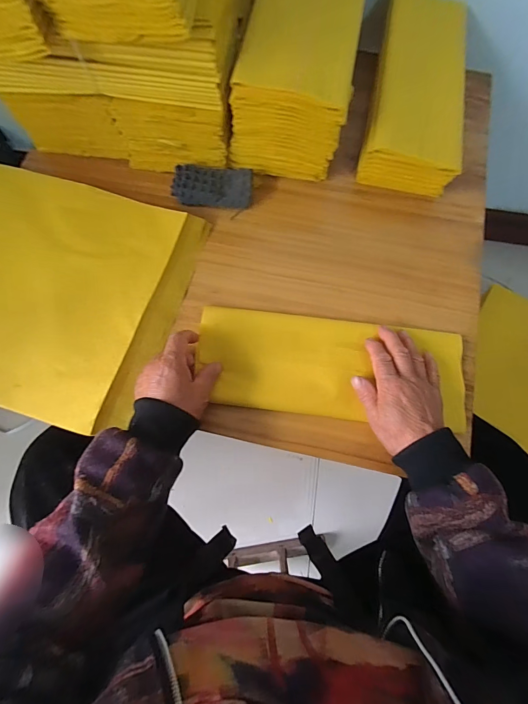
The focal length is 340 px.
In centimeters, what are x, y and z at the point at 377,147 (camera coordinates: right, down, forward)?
(14.5, -26.0, 42.8)

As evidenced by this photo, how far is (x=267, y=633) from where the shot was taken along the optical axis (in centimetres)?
25.9

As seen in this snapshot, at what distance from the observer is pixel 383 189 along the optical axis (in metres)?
0.49

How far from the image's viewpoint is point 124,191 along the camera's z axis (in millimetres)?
484

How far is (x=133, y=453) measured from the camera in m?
0.31

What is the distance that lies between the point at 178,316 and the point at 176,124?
0.801 feet

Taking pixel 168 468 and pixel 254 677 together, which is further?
pixel 168 468

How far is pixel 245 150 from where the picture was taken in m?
0.47

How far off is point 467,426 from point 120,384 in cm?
40.3

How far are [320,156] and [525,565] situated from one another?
0.49 meters

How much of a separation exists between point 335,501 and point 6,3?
2.993 ft

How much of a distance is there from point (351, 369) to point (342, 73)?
0.34 metres

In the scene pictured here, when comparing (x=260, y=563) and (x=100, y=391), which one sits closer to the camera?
(x=100, y=391)

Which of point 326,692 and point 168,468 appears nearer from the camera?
point 326,692

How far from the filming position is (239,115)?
1.384 feet

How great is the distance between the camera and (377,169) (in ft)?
1.48

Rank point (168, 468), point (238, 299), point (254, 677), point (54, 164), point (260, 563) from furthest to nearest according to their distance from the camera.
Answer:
point (260, 563) → point (54, 164) → point (238, 299) → point (168, 468) → point (254, 677)

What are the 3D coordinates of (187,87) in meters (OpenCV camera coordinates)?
(-0.087, -0.305, 0.403)

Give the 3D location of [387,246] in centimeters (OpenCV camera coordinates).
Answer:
(17.3, -14.6, 46.7)

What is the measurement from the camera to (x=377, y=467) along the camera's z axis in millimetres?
377

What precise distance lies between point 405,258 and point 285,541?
0.66 m

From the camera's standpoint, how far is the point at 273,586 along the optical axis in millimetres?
338

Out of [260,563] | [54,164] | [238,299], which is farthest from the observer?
[260,563]
